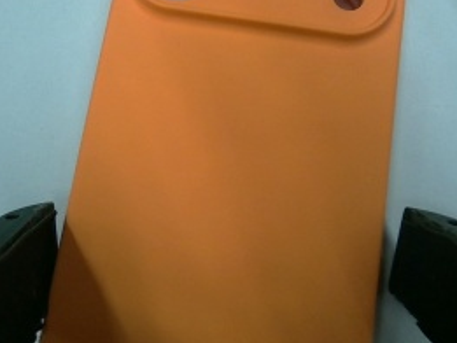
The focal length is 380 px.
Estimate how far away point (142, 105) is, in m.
0.09
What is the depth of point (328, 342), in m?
0.09
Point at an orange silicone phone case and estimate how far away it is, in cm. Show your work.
Position in the image: (214, 291)
Opposite edges: (75, 179), (383, 207)
Apparent size = sqrt((383 - 75)^2 + (207 - 179)^2) = 309 px
True size: about 7.3 cm
Distance from the camera = focal length * true size / apparent size = 380 * 7.3 / 309 = 9.0 cm
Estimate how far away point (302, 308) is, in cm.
8.5
